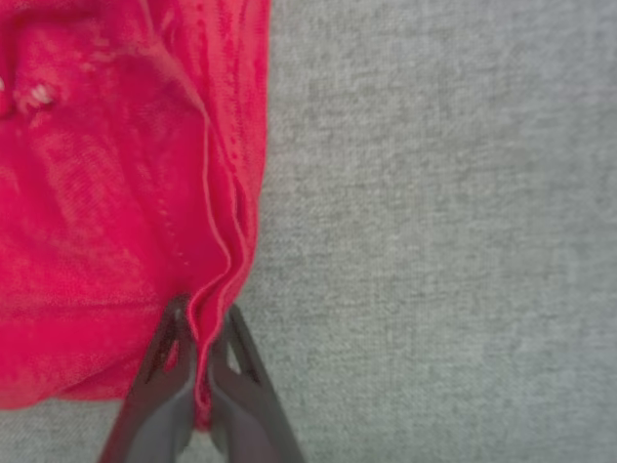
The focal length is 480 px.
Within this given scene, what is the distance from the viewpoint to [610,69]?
0.101m

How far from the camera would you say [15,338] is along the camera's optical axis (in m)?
0.089

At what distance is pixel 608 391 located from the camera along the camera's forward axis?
0.372 feet

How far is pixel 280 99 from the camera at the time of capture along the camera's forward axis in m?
0.091

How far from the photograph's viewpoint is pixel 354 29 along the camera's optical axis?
0.092 metres

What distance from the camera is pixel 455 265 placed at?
102 mm

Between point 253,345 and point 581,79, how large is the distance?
0.075m

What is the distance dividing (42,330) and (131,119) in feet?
0.155

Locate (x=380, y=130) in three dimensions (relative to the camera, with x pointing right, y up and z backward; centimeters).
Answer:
(1.2, 1.8, -9.5)

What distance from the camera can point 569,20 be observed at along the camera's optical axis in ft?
0.323

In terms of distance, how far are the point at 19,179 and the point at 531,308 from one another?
10.4 centimetres

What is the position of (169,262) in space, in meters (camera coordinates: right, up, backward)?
(-0.027, -0.006, -0.092)

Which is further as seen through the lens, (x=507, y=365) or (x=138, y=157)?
(x=507, y=365)

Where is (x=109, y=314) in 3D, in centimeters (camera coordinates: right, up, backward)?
(-4.0, -1.7, -9.1)

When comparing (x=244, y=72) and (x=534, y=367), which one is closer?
(x=244, y=72)

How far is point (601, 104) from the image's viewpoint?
10.2 cm

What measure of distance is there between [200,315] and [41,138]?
1.79 inches

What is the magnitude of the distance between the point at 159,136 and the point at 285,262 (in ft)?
0.112

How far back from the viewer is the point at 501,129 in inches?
3.91
